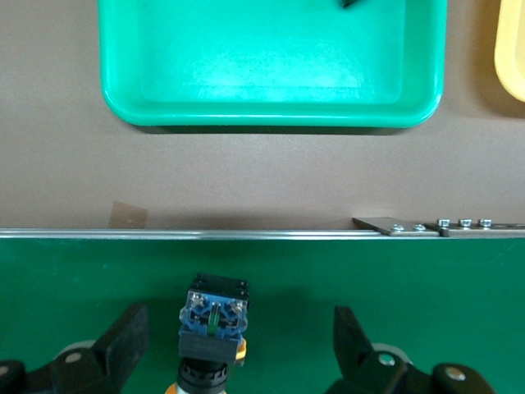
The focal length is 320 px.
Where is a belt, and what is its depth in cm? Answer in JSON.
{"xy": [369, 279], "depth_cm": 19.9}
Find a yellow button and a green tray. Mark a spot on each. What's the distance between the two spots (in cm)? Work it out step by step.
Yellow button: pixel (211, 329), depth ≈ 14.3 cm
Green tray: pixel (271, 116), depth ≈ 23.2 cm
Difference across the image ≈ 12.3 cm
Depth difference = 23.2 - 14.3 = 8.9 cm
Straight-line distance = √(difference across the image² + depth difference²) = √(12.3² + 8.9²) = 15.2 cm
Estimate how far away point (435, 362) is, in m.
0.206
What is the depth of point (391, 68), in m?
0.255
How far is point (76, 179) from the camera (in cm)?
25.7
